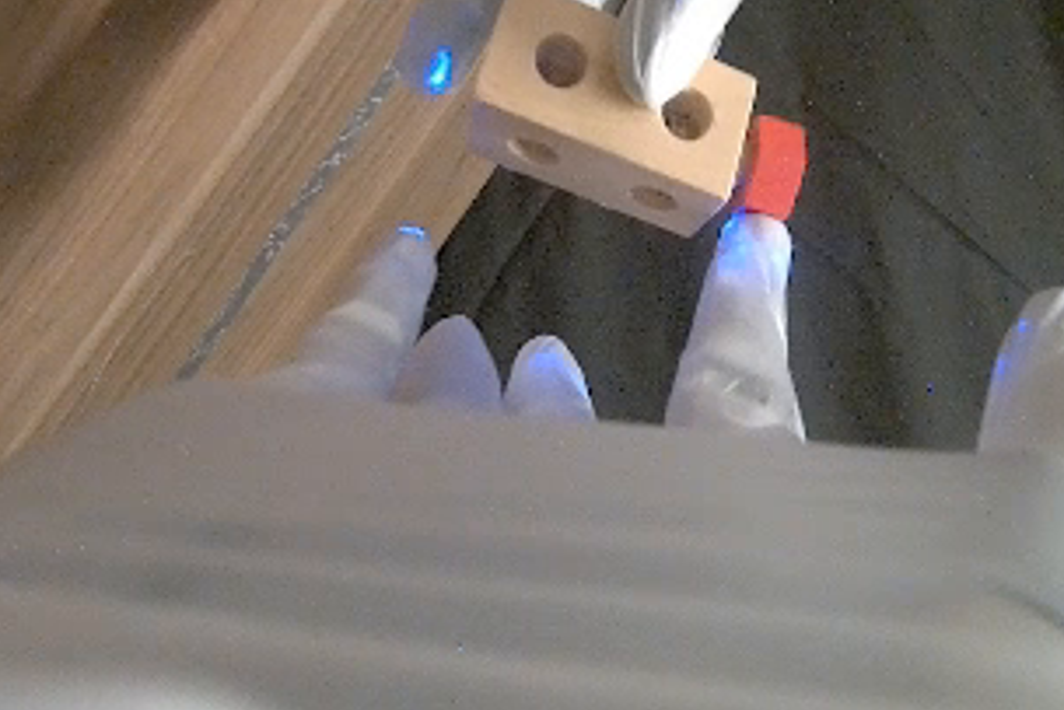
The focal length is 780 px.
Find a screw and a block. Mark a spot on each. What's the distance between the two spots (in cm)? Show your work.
Screw: pixel (768, 173), depth ≈ 18.3 cm
Block: pixel (617, 99), depth ≈ 17.6 cm
Gap in the image plane ≈ 3.8 cm
Depth gap = 18.3 - 17.6 = 0.7 cm
Distance = √(gap in the image plane² + depth gap²) = √(3.8² + 0.7²) = 3.9 cm
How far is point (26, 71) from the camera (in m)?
0.219
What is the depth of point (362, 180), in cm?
45.2
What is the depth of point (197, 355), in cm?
40.5
